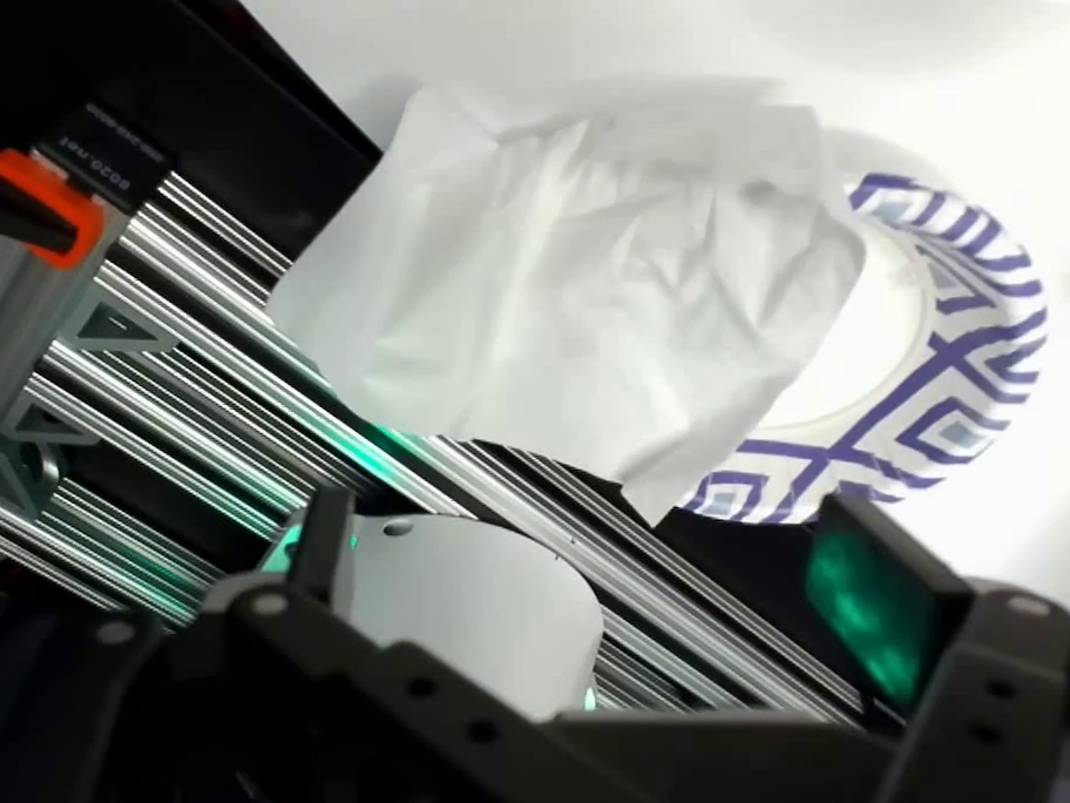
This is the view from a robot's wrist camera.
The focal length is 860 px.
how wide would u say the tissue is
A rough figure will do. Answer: 149mm
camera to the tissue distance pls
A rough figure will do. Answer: 287mm
